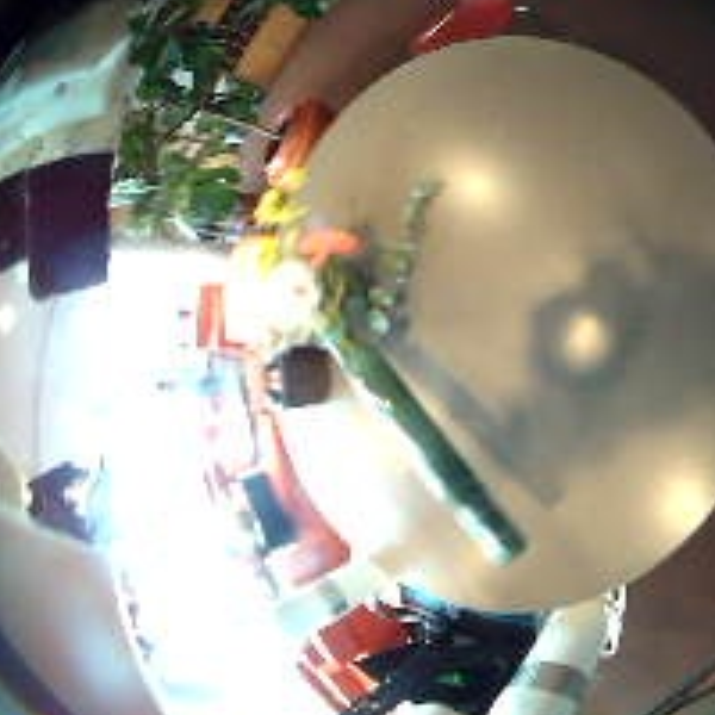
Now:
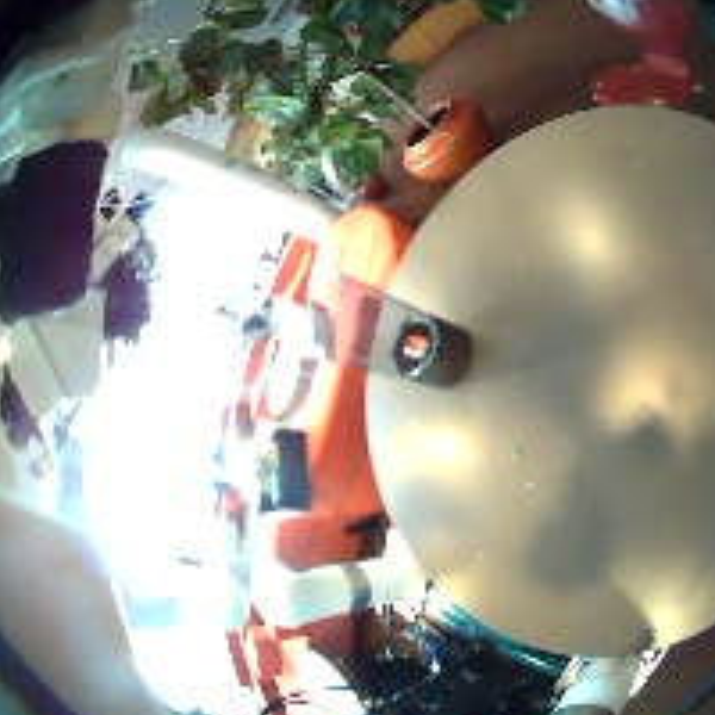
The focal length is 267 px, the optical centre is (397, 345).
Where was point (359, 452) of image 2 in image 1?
hidden
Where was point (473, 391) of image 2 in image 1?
[341, 400]
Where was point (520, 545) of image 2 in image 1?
[419, 525]
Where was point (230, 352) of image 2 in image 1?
[185, 420]
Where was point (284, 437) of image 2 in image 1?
[254, 484]
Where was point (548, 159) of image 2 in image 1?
[344, 152]
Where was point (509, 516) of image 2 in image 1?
[402, 502]
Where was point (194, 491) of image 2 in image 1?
[212, 566]
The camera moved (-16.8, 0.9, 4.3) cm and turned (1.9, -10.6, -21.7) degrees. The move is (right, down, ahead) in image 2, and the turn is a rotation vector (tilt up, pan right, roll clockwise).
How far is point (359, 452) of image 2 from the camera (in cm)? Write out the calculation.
In image 1: hidden, so can't triangulate
Depth ≈ 116.0 cm
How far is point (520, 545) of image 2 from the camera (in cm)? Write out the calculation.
In image 1: (419, 525)
Lens distortion: too large to triangulate
Depth ≈ 27.9 cm
